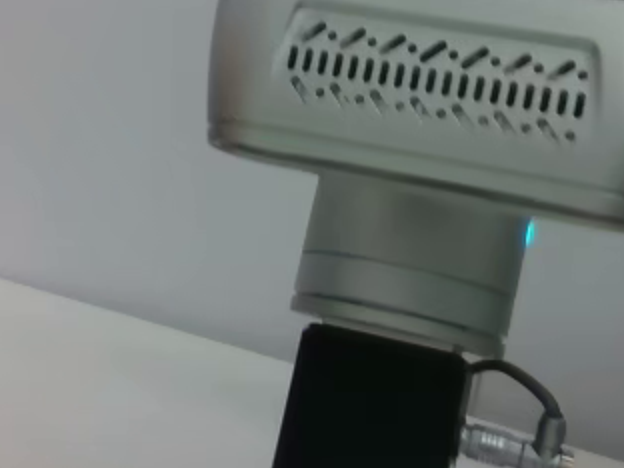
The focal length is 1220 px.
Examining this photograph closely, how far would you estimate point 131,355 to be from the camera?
750mm

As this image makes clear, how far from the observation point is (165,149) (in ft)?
2.713

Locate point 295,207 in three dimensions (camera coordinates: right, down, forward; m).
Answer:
(-0.011, -0.018, 0.822)

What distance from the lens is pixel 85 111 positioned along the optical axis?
0.830m

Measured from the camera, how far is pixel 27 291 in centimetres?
83.9

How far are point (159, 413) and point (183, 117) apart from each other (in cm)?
23.7

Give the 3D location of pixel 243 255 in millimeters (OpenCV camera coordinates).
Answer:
(-47, 14, 831)

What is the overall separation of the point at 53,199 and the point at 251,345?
6.74 inches

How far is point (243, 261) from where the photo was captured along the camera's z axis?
0.832 meters

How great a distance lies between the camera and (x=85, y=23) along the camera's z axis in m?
0.821

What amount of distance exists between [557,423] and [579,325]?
81 millimetres

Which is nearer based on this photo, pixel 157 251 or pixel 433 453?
pixel 433 453

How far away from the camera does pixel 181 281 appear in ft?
2.754

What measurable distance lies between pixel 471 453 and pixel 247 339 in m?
0.184

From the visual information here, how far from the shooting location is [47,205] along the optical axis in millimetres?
844

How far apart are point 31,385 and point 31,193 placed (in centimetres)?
22.0

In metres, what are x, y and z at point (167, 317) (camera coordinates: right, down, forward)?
(-0.101, 0.058, 0.844)

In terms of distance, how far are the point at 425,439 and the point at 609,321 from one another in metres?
0.525

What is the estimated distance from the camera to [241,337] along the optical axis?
2.755 ft
